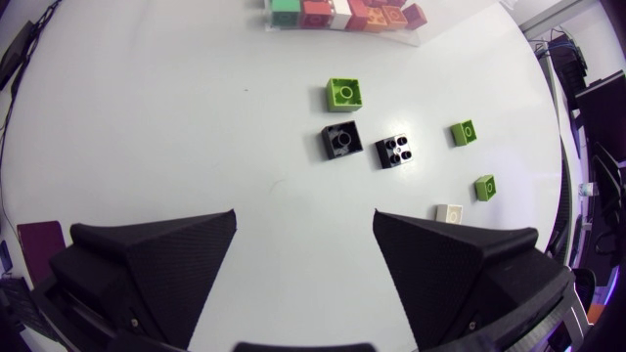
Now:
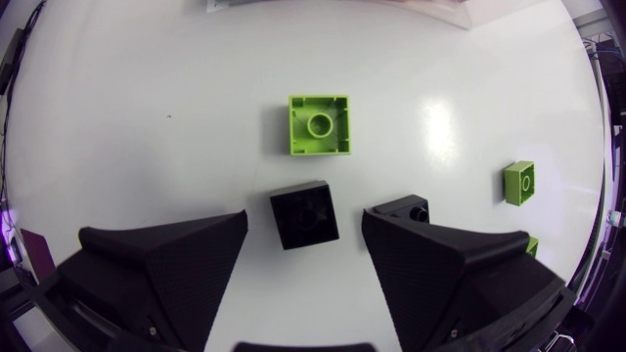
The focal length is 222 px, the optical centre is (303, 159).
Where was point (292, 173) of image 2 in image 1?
[329, 123]
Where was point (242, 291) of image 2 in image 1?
[298, 211]
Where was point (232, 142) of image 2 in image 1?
[292, 105]
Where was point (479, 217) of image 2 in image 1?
[441, 155]
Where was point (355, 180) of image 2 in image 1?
[363, 127]
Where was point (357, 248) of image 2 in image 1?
[370, 169]
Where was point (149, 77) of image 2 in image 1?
[225, 65]
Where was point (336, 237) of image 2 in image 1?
[361, 150]
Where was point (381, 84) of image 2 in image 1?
[370, 78]
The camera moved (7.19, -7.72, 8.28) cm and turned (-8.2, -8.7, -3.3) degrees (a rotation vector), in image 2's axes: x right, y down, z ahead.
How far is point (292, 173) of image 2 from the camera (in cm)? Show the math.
In image 1: (329, 123)
Lens distortion: small
Corrected for the turn = (329, 123) rotated by (8.2, 8.7, 3.3) degrees = (369, 90)
Parallax in y = 90 - 173 = -83 px
Pixels from centre = 90 - 159 = -69 px
Depth = (focal length * move down - pixels from centre * move ahead) / parallax = (222 * (-7.72) - (-69) * 8.28) / (-83) = (-1713.84 - (-571.32)) / (-83) = -1142.52 / (-83) = 13.8 cm
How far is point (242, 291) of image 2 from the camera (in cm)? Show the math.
In image 1: (298, 211)
Lens distortion: too large to triangulate
Depth by eye: about 13.9 cm
